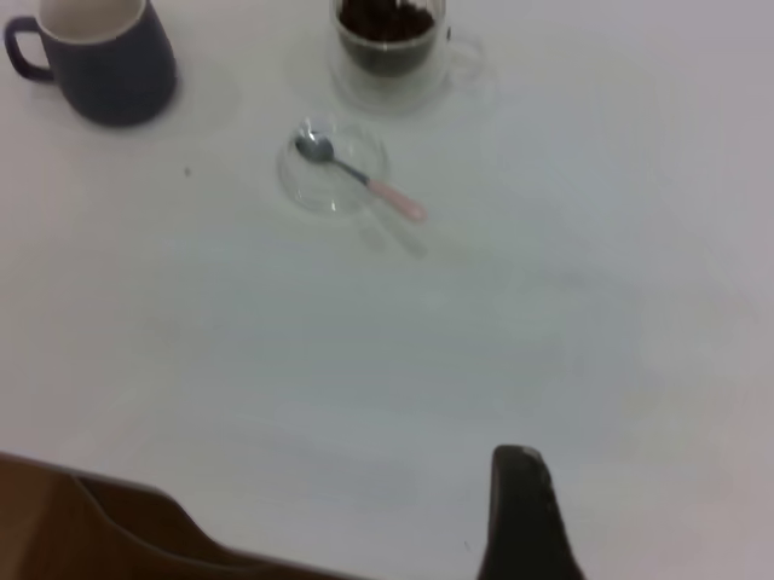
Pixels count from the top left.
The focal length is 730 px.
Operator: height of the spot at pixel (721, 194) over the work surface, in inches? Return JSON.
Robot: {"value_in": 0.0}
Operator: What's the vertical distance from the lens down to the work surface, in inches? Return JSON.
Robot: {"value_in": 18.2}
